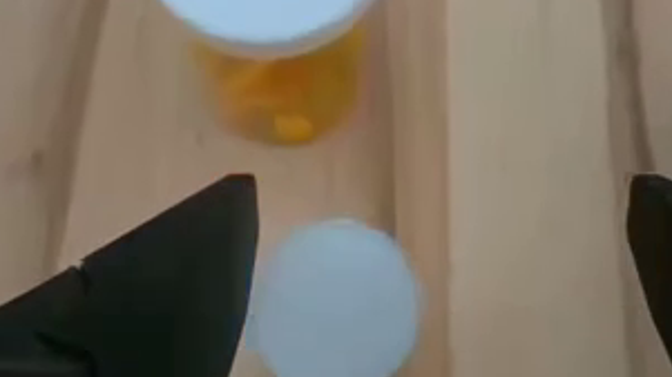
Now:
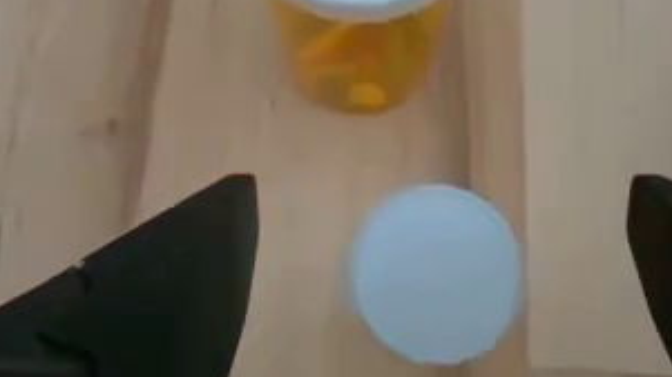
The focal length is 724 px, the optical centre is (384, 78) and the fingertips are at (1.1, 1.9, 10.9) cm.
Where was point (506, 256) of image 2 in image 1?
[406, 289]
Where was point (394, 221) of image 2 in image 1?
[300, 256]
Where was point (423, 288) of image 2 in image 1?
[323, 323]
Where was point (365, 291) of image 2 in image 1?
[266, 325]
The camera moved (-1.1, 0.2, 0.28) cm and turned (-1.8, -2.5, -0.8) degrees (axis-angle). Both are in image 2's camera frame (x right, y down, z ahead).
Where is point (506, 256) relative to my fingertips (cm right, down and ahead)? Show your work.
In image 1: (406, 289)
Lens distortion: small
Without the rotation = (406, 289) rotated by (1.8, 2.5, 0.8) degrees = (435, 265)
Shift in x = 435 − 506 = -71 px
Pixels from centre = 435 − 384 = 51 px
Depth = (focal length × move right − pixels from centre × move ahead) ÷ shift = (724 × (-1.1) − 51 × 0.28) ÷ (-71) = (-796.4 − 14.28) ÷ (-71) = -810.68 ÷ (-71) = 11.4 cm
Right of the camera = (x − centre x) × depth ÷ focal length = (506 − 384) × 11.4 ÷ 724 = 1.9 cm
Down from the camera = (y − centre y) × depth ÷ focal length = (256 − 78) × 11.4 ÷ 724 = 2.8 cm
From the fingertips = (right, down, depth) − fingertips = (1.9, 2.8, 11.4) − (1.1, 1.9, 10.9) = (0.8, 0.9, 0.5) cm
Between the fingers? maybe
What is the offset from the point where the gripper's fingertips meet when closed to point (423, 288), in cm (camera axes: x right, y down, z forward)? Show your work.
In image 1: (323, 323)
Lens distortion: small
Without the rotation = (323, 323) rotated by (1.8, 2.5, 0.8) degrees = (352, 297)
Shift in x = 352 − 423 = -71 px
Pixels from centre = 352 − 384 = -32 px
Depth = (focal length × move right − pixels from centre × move ahead) ÷ shift = (724 × (-1.1) − (-32) × 0.28) ÷ (-71) = (-796.4 − (-8.96)) ÷ (-71) = -787.44 ÷ (-71) = 11.1 cm
Right of the camera = (x − centre x) × depth ÷ focal length = (423 − 384) × 11.1 ÷ 724 = 0.6 cm
Down from the camera = (y − centre y) × depth ÷ focal length = (288 − 78) × 11.1 ÷ 724 = 3.2 cm
From the fingertips = (right, down, depth) − fingertips = (0.6, 3.2, 11.1) − (1.1, 1.9, 10.9) = (-0.5, 1.3, 0.2) cm
Between the fingers? maybe
